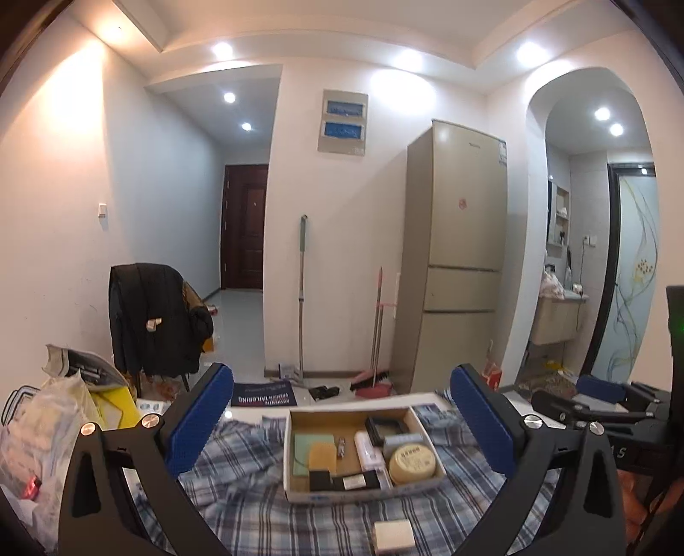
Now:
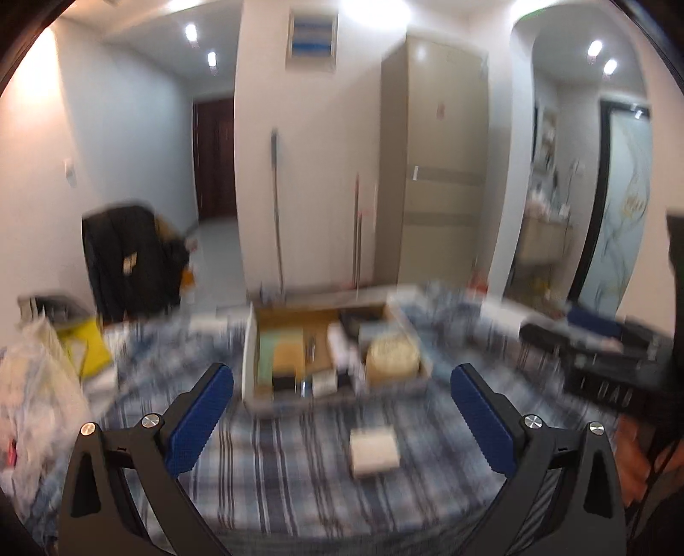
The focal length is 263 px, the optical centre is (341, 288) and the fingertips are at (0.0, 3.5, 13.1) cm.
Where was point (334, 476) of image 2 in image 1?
[359, 553]
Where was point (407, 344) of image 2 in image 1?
[425, 452]
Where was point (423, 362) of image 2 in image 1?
[438, 467]
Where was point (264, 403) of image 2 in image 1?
[301, 493]
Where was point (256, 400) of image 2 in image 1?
[293, 489]
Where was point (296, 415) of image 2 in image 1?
[328, 505]
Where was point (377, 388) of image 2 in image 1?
[399, 487]
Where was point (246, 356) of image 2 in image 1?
[285, 454]
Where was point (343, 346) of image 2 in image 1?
[369, 451]
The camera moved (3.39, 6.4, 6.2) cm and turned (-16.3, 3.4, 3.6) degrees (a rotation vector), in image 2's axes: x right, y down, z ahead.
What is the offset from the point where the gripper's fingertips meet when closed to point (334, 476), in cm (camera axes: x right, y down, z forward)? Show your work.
Match in image 1: (359, 553)
Lens distortion: too large to triangulate
Depth ~ 22.8 cm
Right of the camera ~ -0.8 cm
Down from the camera ~ 19.9 cm
Offset = (right, down, depth) - fingertips = (-0.8, 19.9, 22.8) - (0.0, 3.5, 13.1) = (-0.8, 16.4, 9.7) cm
Between the fingers? no
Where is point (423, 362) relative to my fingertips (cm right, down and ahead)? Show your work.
Match in image 1: (438, 467)
Lens distortion: too large to triangulate
Depth ~ 33.6 cm
Right of the camera ~ 11.1 cm
Down from the camera ~ 10.0 cm
Offset = (right, down, depth) - fingertips = (11.1, 10.0, 33.6) - (0.0, 3.5, 13.1) = (11.1, 6.5, 20.5) cm
Between the fingers? no
